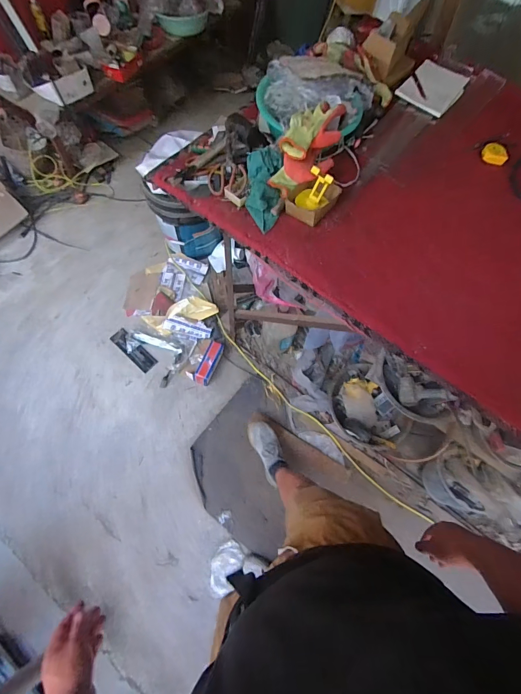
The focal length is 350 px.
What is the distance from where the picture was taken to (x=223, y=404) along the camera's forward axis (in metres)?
1.60

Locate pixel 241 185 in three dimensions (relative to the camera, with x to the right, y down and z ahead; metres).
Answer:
(-0.054, -0.464, 1.006)

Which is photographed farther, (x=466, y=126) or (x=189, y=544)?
(x=189, y=544)

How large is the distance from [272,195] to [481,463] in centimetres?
128.7

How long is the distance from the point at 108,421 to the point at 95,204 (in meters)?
1.28

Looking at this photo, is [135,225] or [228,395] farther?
[135,225]

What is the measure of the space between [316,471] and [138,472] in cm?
76.2

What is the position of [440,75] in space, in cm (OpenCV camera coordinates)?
(66.3, -99.9, 128.8)

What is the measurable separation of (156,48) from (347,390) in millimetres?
2390

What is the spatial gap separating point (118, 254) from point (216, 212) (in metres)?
1.12

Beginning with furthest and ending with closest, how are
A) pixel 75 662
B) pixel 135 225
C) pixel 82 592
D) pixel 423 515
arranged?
pixel 135 225 > pixel 423 515 > pixel 82 592 > pixel 75 662

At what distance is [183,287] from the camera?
6.001 feet

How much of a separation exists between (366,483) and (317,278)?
1.03m

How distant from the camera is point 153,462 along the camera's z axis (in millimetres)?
1503

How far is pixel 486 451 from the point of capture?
1.33m

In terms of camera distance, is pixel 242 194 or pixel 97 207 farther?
pixel 97 207

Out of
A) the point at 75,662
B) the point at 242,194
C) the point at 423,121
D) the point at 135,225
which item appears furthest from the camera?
the point at 135,225

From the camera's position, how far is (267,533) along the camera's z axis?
1403 mm

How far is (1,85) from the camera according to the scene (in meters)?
1.80

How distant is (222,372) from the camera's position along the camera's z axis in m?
1.68

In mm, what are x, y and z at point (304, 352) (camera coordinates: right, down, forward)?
(210, 25, 1685)

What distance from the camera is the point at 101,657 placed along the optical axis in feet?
4.17

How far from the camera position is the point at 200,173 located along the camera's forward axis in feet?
3.35
